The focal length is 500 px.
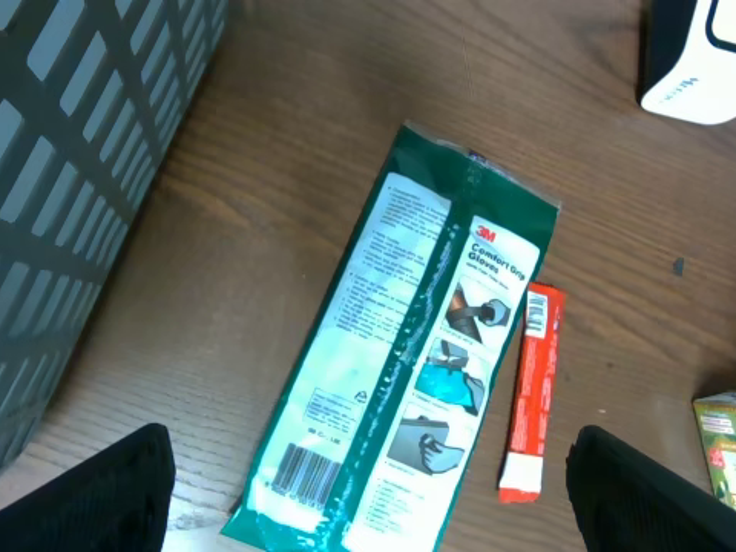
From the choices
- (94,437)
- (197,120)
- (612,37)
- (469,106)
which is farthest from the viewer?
(612,37)

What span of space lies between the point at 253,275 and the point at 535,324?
20.6 centimetres

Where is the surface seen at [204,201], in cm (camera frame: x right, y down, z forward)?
(-11.0, -5.0, 33.6)

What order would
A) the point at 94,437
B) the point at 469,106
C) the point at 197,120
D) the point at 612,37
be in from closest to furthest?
the point at 94,437
the point at 197,120
the point at 469,106
the point at 612,37

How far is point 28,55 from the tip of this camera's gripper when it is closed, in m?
0.121

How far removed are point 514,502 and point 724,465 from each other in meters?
0.166

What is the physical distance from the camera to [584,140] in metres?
0.404

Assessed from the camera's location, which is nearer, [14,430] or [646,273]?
[14,430]

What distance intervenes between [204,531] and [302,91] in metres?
0.304

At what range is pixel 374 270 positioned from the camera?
0.343 metres

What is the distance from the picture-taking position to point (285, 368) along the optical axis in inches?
13.11

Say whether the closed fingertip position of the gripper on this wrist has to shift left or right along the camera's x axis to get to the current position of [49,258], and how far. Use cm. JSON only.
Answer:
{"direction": "left", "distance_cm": 11.4}

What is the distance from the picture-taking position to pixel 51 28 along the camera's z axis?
12.3 cm

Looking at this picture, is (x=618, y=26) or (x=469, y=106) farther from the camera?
(x=618, y=26)

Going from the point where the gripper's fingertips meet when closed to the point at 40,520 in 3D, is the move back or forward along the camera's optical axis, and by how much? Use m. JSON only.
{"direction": "back", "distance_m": 0.034}

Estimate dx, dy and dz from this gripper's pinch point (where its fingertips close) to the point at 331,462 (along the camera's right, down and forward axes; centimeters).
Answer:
(-2.2, 8.5, 22.2)

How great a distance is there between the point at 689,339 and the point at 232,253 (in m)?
0.364

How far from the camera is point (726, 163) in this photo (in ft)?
1.417

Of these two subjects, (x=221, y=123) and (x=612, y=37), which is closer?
(x=221, y=123)

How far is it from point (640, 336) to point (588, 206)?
11.1 centimetres

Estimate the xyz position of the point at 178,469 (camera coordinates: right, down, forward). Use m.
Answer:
(-0.119, 0.122, 0.312)

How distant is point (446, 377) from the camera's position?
0.340 meters

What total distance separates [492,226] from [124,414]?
0.917 ft

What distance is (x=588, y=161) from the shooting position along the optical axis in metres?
0.402

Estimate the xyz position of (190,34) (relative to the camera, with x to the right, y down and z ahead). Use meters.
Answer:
(-0.085, -0.116, 0.237)

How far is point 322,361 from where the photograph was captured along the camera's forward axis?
0.328 m

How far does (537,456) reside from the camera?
13.86 inches
